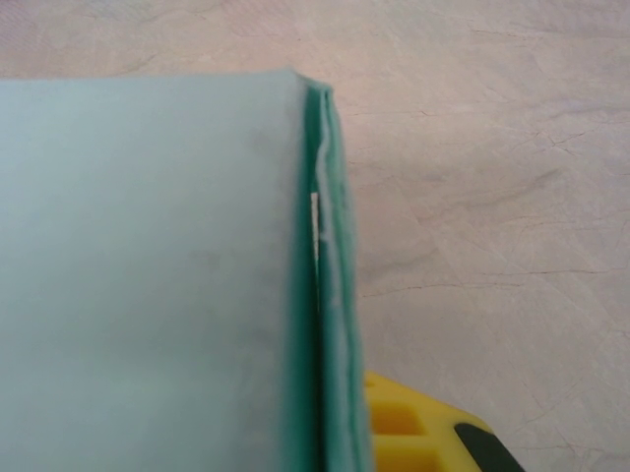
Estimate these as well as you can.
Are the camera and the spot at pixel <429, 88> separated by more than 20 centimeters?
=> yes
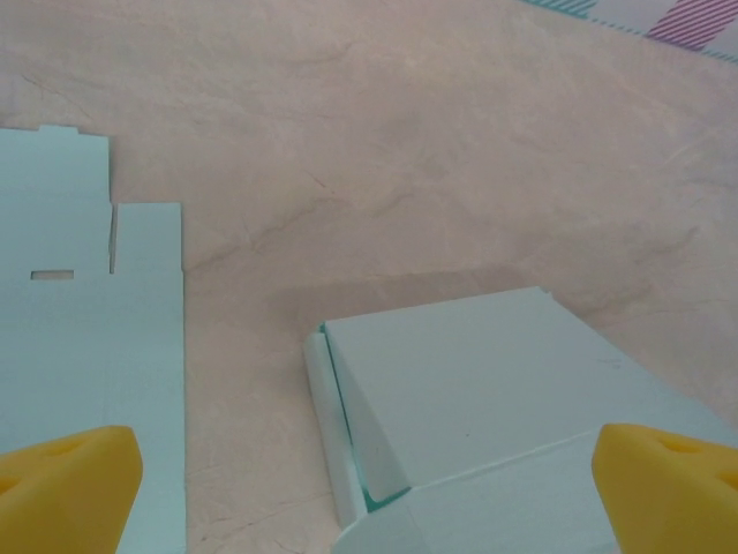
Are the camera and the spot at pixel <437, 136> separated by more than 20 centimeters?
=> yes
